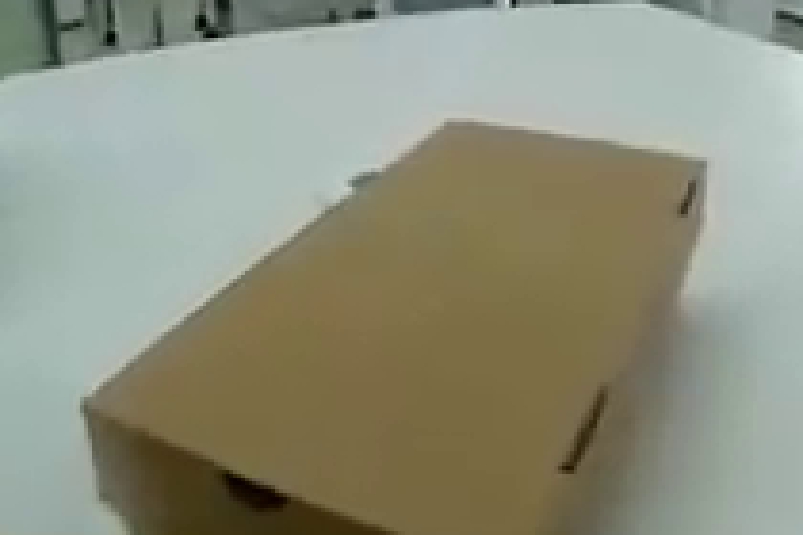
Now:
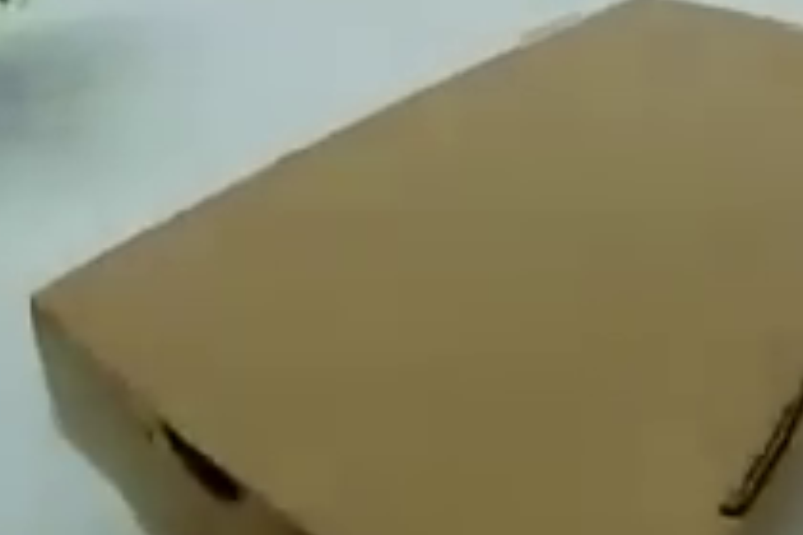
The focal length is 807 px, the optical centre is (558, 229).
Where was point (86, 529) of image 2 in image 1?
out of view
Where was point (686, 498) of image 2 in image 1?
[538, 462]
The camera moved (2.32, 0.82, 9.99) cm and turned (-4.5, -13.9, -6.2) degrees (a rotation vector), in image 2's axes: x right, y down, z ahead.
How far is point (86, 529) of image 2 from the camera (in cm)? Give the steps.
In image 1: out of view, so can't triangulate
Estimated depth ≈ 20.7 cm
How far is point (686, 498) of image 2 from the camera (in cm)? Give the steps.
In image 1: (538, 462)
Lens distortion: too large to triangulate
Estimated depth ≈ 12.1 cm
